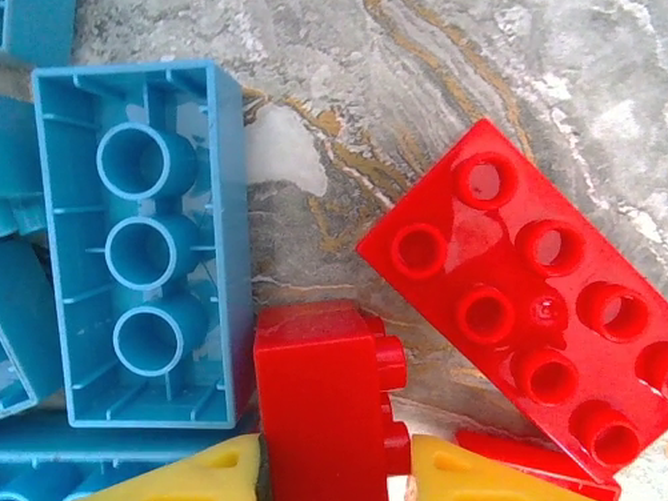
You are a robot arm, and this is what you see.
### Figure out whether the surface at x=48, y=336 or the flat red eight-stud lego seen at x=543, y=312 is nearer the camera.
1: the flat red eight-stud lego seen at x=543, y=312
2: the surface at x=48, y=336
1

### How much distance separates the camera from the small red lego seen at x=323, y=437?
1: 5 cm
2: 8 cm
2

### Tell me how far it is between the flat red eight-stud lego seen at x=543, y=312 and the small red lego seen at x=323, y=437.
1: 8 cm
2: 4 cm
2

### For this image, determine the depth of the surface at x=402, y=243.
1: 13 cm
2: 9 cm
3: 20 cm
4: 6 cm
2

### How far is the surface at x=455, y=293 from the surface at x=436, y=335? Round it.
2 cm.

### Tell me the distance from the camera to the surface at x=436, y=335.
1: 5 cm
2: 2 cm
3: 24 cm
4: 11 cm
4

